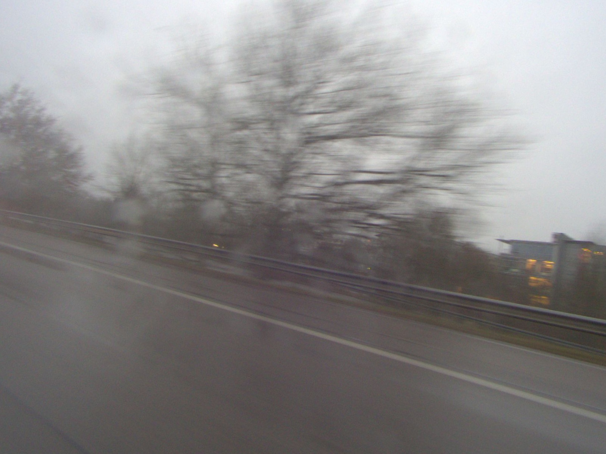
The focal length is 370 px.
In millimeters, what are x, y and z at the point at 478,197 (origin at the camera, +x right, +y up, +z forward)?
(7378, 1194, 15512)

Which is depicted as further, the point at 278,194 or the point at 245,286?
the point at 278,194

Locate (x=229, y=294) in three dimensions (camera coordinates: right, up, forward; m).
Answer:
(-1.70, -1.51, 8.67)

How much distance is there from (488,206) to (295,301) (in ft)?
32.4

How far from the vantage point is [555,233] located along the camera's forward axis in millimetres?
73751

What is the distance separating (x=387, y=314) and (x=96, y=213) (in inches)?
948

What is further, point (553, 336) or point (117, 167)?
point (553, 336)

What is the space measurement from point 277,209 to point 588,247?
2518cm

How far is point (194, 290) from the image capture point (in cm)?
857

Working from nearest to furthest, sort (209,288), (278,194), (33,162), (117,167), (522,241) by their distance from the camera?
1. (209,288)
2. (278,194)
3. (117,167)
4. (33,162)
5. (522,241)

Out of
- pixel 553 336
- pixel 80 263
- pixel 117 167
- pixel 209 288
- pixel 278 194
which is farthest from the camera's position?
pixel 553 336

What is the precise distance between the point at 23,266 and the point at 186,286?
11.9 feet

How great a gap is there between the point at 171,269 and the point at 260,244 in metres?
4.67

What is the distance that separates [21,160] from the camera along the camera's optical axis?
28.6m

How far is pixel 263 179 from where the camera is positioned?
16.7m

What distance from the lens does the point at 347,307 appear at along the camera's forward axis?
9.11m

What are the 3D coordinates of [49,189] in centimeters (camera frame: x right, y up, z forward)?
(-1998, 281, 3028)

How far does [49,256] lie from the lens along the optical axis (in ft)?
35.9

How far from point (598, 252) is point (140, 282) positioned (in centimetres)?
3097

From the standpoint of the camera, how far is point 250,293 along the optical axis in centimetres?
929

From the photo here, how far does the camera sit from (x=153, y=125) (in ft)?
59.0

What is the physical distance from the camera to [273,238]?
15573 millimetres
